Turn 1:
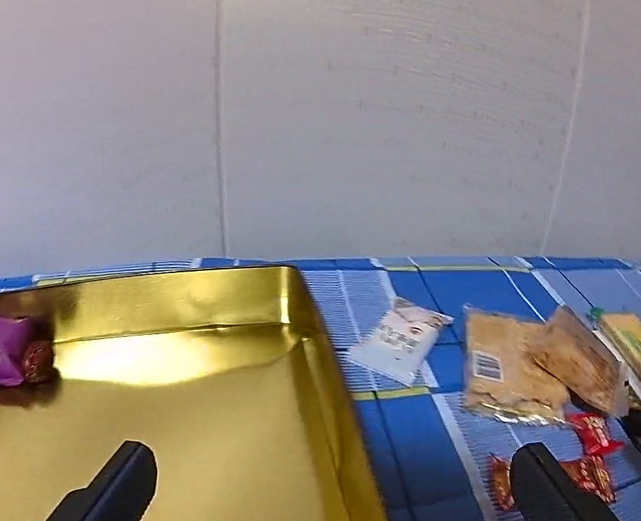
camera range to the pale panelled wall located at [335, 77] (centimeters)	38.0
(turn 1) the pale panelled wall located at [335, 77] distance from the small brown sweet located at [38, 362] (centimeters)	34.7
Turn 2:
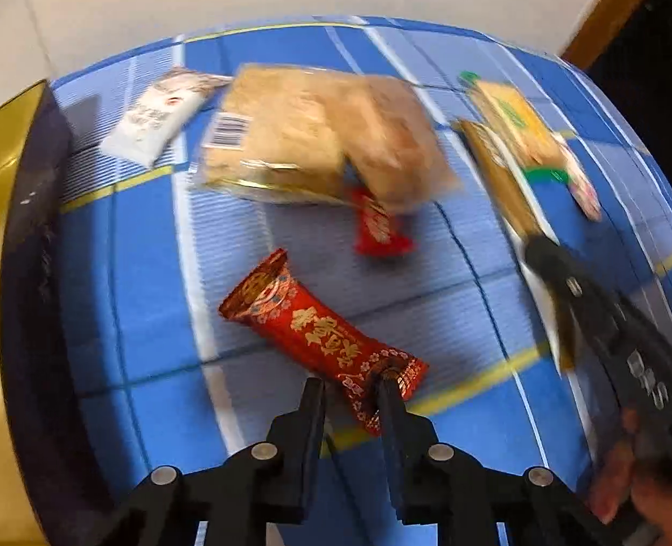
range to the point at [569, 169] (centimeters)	20.3
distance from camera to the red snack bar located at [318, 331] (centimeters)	12.7
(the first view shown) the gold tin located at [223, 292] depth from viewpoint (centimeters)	30.5
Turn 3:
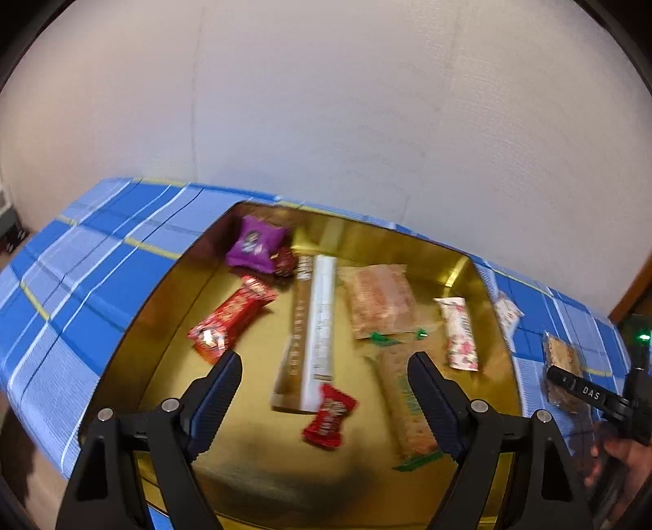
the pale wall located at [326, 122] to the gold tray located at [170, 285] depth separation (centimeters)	14.2
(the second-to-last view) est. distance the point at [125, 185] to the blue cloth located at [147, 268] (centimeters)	5.9
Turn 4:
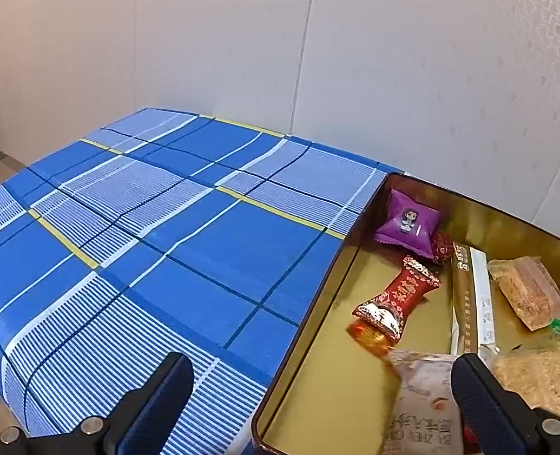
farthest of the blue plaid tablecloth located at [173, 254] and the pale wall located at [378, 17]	pale wall
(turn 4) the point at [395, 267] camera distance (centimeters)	27.3
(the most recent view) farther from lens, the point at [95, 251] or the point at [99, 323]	point at [95, 251]
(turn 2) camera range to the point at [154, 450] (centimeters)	11.1
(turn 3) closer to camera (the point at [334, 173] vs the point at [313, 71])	point at [313, 71]
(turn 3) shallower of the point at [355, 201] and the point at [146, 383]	point at [146, 383]
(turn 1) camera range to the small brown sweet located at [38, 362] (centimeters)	24.6
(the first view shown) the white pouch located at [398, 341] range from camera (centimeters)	29.4
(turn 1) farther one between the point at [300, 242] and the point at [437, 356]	point at [300, 242]
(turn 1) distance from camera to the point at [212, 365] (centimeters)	28.2
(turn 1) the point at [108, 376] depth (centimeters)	26.6
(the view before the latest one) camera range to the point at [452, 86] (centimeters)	23.1
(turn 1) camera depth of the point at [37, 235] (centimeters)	39.3
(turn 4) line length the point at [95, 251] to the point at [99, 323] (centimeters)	8.1
